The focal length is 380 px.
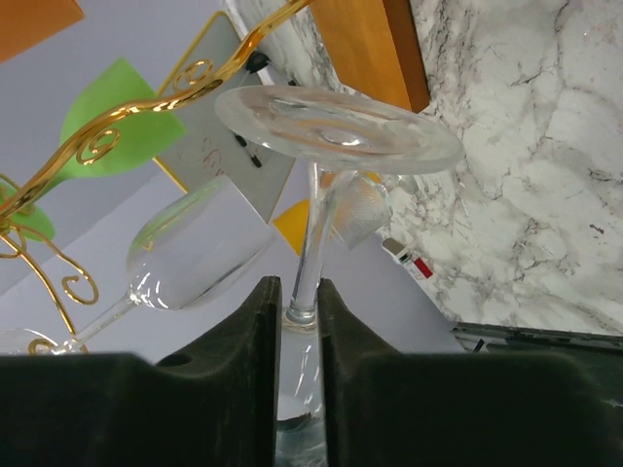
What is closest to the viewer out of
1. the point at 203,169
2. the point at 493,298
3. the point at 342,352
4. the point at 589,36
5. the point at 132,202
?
the point at 342,352

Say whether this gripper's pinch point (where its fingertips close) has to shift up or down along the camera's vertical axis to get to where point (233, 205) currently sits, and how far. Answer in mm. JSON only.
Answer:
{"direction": "up", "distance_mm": 38}

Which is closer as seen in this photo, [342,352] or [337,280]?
[342,352]

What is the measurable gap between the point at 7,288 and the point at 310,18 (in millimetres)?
978

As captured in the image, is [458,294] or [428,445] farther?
[458,294]

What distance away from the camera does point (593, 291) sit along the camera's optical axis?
29.6 centimetres

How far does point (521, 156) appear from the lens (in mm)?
264

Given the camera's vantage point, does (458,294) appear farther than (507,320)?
Yes

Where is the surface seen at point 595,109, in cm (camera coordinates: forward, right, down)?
(19.2, 14.3, -6.5)

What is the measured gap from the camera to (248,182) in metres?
0.716

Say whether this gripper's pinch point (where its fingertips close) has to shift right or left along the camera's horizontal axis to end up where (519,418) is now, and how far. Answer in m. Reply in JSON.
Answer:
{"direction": "right", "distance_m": 0.022}

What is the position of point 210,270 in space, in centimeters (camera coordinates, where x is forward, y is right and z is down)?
(24.2, -6.6, 2.2)

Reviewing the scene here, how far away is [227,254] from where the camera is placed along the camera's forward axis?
0.242 m

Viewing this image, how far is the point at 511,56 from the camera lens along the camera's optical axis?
21.5 cm

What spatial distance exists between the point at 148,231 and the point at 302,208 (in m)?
0.347

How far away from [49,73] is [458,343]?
91.1cm

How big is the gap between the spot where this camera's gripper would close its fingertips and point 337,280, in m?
0.740

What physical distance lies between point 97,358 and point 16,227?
1.019 feet

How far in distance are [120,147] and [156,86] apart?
49.5 centimetres

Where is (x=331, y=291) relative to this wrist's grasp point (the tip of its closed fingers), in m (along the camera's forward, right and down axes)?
(-0.026, 0.011, -0.002)

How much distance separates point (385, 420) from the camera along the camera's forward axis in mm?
29

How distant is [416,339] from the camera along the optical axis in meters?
0.841

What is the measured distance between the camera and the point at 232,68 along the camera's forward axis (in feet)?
0.877

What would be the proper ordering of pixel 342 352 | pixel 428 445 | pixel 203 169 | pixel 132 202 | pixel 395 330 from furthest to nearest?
1. pixel 132 202
2. pixel 395 330
3. pixel 203 169
4. pixel 342 352
5. pixel 428 445

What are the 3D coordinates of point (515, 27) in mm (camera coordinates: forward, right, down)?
(201, 107, -111)

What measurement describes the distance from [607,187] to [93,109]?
0.378 meters

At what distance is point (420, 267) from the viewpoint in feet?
2.197
